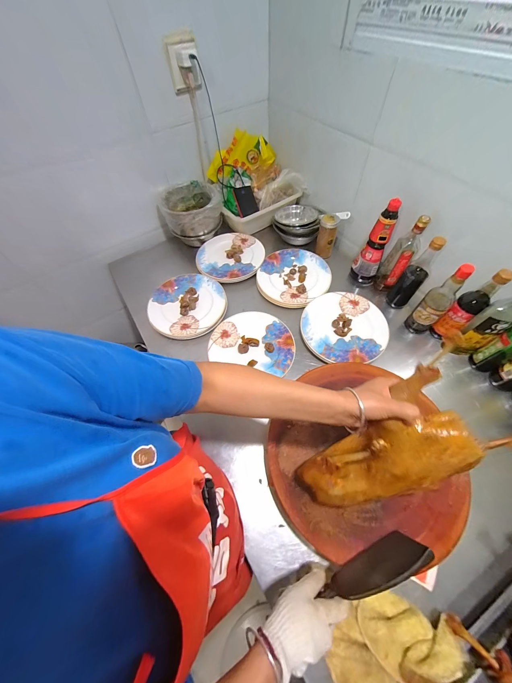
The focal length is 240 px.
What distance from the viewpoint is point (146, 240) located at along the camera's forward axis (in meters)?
1.028

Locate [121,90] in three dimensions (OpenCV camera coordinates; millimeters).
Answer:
(-316, -590, 559)

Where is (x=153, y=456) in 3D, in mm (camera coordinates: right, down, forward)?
(-99, 111, 230)

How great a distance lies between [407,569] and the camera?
35.5cm

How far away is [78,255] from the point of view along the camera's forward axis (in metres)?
0.939

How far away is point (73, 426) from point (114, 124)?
2.846ft

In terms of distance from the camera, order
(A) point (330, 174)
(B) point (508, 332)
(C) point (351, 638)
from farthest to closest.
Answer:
(A) point (330, 174) > (B) point (508, 332) > (C) point (351, 638)

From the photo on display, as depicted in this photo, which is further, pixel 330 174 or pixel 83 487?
pixel 330 174

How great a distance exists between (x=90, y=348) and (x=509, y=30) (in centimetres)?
80.0

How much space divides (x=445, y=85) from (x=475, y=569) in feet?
3.184

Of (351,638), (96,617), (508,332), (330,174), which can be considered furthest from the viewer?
(330,174)

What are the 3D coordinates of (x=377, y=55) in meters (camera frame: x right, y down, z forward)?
(0.291, -0.686, 0.570)

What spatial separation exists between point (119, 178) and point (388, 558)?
1.254 meters

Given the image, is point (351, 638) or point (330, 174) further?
point (330, 174)

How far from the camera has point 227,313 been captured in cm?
79.7

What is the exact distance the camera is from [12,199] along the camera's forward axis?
2.350ft

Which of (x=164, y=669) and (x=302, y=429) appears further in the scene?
(x=302, y=429)

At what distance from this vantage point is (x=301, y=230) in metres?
0.903

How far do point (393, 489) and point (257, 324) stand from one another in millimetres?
534

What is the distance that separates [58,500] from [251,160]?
1.226m

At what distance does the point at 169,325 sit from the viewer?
770 millimetres

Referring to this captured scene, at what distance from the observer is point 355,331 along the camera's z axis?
727 millimetres

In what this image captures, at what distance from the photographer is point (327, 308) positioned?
0.763 metres
